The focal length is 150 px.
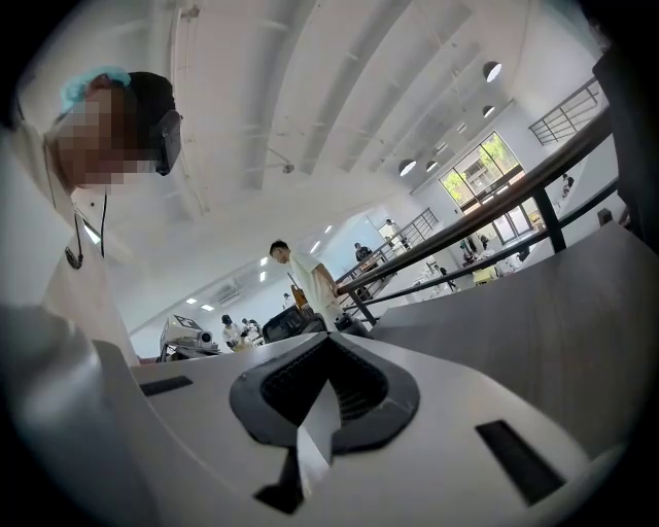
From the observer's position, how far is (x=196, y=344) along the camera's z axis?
0.195m

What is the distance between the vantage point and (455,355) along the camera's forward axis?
0.276 metres
